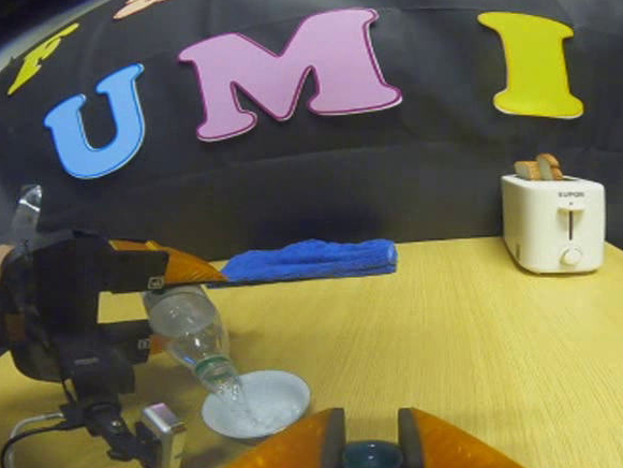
1. Could you check if the point at pixel column 371, row 462 is closer to the camera than 43 mm? (Y/N)
N.
2. Depth of pixel column 285, row 105 from the viewer?
606 mm.
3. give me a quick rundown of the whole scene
A gripper on the left is tipping a clear plastic bottle over a small white bowl on a light wood table. A blue cloth lies behind it, and a white toaster with bread in it stands on the right. The backdrop is black with big colorful cutout letters, and orange gripper fingers show at the bottom edge.
4. The pale wooden tabletop at pixel column 539, row 356 from the point at pixel column 371, row 462, distance?
268 mm.
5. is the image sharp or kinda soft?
A bit soft and low-res
6. Distance of pixel column 595, row 296 from the lens?
331 mm.
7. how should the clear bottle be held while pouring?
Grip it firmly enough not to slip but without crushing the thin plastic, and tilt it slowly so the liquid stays in the bowl.
